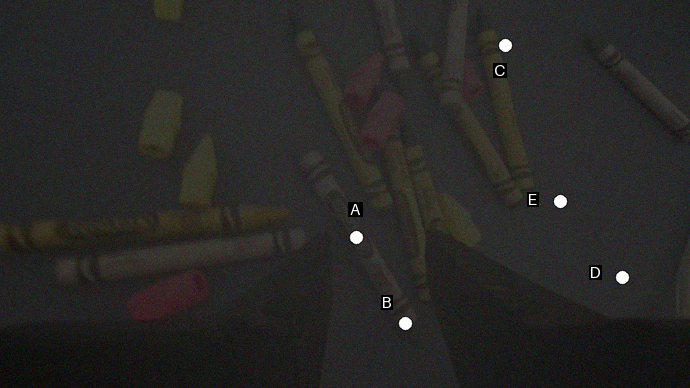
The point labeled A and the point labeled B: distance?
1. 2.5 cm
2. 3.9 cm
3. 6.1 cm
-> 2.
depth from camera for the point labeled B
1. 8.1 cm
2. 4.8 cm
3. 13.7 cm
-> 3.
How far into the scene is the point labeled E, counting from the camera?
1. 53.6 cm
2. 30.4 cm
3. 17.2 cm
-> 3.
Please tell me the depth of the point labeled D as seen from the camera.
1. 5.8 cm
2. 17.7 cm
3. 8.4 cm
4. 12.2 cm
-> 2.
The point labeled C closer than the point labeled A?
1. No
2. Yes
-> 1.
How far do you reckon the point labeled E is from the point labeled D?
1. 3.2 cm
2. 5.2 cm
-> 2.
